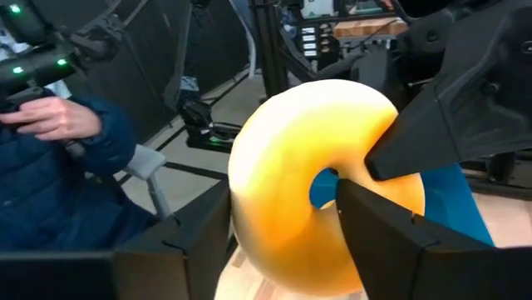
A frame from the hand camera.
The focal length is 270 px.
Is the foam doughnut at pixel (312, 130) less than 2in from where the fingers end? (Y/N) Y
